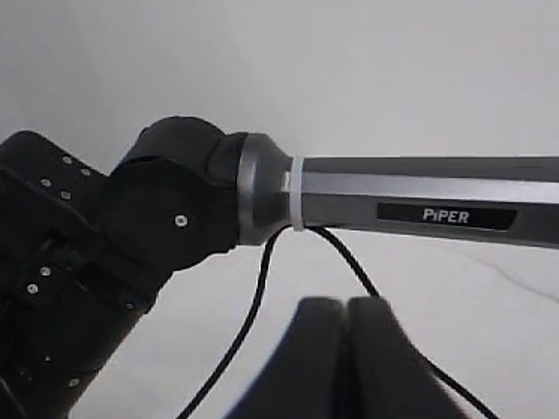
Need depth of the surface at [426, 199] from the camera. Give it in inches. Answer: Approximately 12.7 inches.
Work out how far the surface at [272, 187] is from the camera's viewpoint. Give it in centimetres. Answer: Approximately 34.2 centimetres.
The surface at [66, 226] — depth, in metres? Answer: Approximately 0.343 metres.
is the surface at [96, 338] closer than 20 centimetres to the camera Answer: Nope.
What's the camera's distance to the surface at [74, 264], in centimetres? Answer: Approximately 35.1 centimetres.
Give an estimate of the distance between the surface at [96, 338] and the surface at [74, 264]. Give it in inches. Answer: Approximately 1.6 inches.
